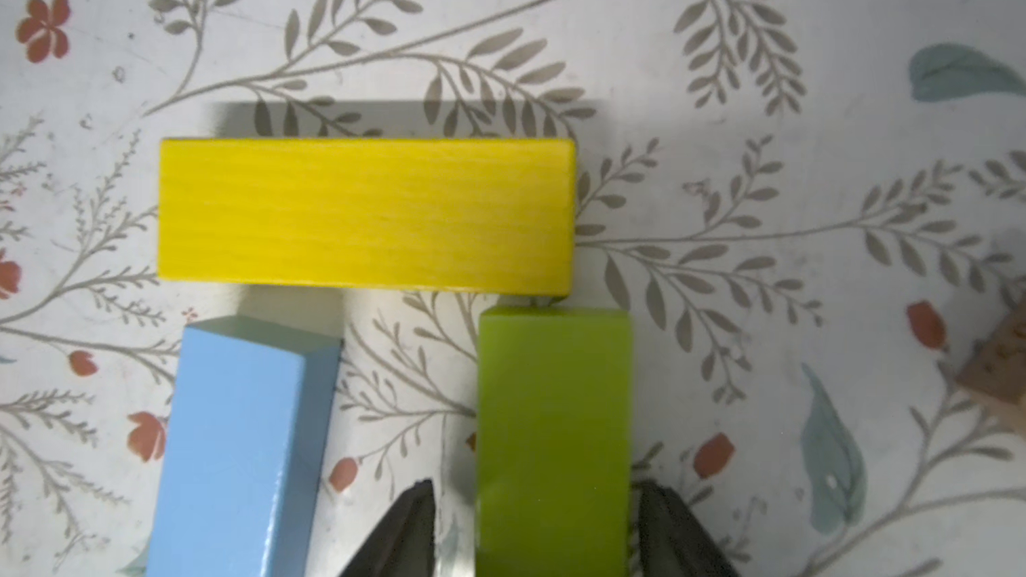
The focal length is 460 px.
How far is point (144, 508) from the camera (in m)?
0.115
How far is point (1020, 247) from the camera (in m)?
0.092
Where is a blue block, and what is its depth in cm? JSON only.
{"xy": [257, 372], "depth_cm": 9.5}
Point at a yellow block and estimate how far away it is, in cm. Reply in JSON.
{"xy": [397, 214], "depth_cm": 9.2}
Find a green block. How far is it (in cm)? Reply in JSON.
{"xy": [555, 355], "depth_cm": 8.7}
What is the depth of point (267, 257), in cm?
9.5
